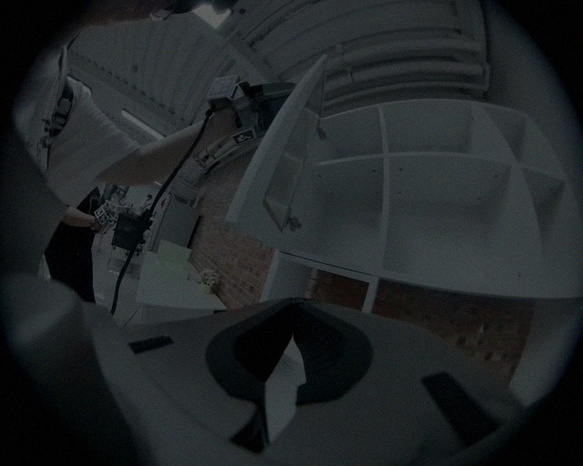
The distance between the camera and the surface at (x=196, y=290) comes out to ninety-six centimetres.
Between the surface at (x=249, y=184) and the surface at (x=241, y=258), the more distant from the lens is the surface at (x=241, y=258).
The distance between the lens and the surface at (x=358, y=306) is forty-nine centimetres.
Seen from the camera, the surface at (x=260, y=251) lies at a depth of ninety-three centimetres.
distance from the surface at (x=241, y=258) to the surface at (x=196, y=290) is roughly fifty centimetres
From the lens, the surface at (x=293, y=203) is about forty-five centimetres away.
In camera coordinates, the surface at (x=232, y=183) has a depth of one hundred sixty-seven centimetres.
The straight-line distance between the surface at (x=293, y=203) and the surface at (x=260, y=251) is fifty-nine centimetres.
